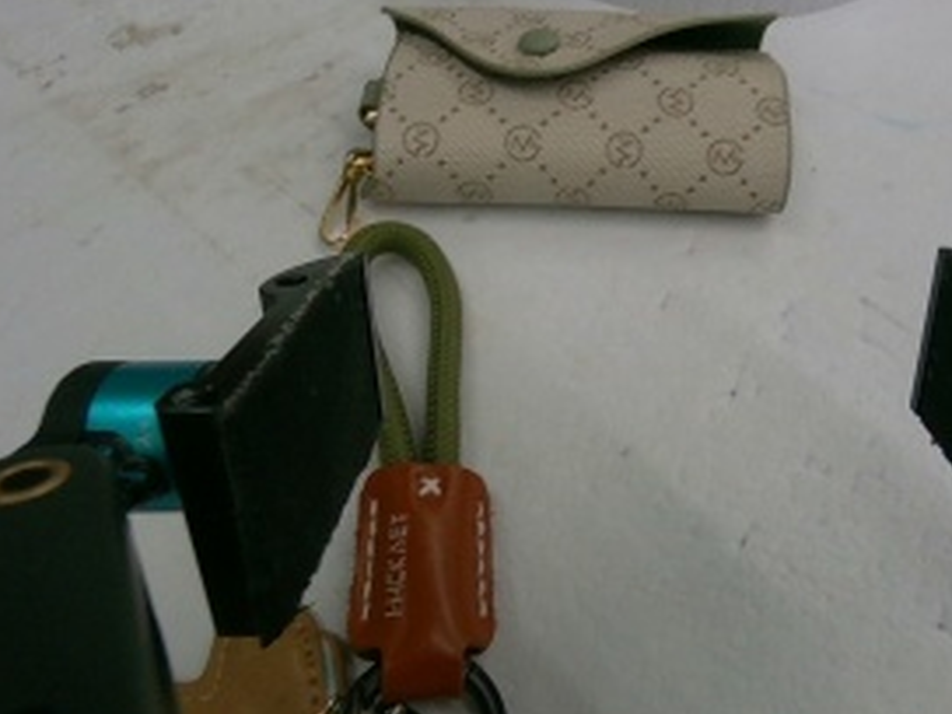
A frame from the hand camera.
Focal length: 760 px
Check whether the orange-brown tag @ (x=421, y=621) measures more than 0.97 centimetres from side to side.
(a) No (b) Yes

(b)

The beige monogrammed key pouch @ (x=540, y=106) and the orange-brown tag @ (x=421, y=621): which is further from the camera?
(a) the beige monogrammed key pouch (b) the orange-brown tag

(a)

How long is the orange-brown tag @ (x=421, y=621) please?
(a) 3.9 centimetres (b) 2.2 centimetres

(a)

